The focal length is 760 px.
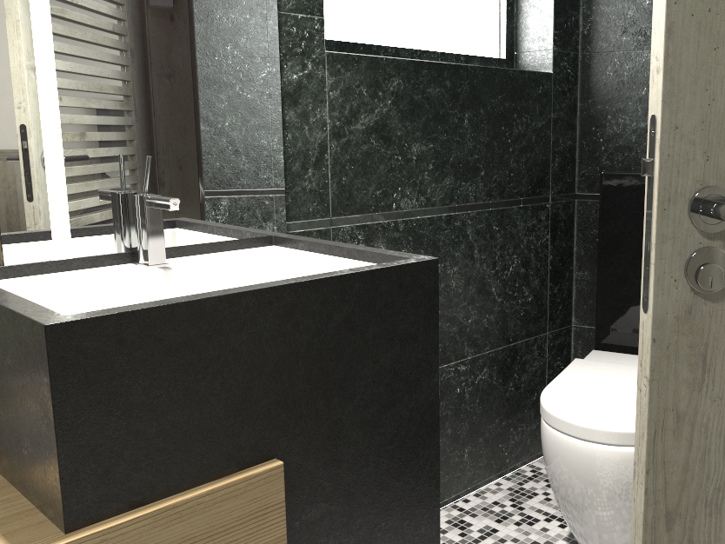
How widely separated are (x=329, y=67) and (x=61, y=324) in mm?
1232

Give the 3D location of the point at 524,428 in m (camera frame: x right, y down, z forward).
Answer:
(0.64, 0.62, 2.96)

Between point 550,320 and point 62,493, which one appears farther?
point 550,320

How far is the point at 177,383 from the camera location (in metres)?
1.29

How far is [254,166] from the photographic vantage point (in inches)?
78.4

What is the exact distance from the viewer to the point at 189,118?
1.87 m

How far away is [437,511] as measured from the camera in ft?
5.74

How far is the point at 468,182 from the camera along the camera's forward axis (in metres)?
2.58

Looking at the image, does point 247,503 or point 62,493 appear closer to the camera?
point 62,493

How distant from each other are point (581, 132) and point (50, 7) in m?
1.98

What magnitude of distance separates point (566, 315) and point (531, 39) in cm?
111

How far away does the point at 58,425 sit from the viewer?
3.87ft

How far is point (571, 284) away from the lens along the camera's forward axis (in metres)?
3.05

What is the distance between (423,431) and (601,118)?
5.70 ft

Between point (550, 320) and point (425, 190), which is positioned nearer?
point (425, 190)

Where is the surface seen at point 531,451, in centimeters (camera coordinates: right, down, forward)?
(68, 73, 301)

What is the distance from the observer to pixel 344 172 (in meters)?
2.24

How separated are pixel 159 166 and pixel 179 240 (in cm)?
18

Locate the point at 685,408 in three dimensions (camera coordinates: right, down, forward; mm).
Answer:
(444, 189, 1003)

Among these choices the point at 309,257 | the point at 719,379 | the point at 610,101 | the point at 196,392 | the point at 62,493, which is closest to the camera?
the point at 719,379

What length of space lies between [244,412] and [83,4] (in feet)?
3.09

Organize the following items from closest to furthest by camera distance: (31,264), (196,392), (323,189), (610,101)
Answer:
(196,392)
(31,264)
(323,189)
(610,101)

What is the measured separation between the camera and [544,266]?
9.57 ft
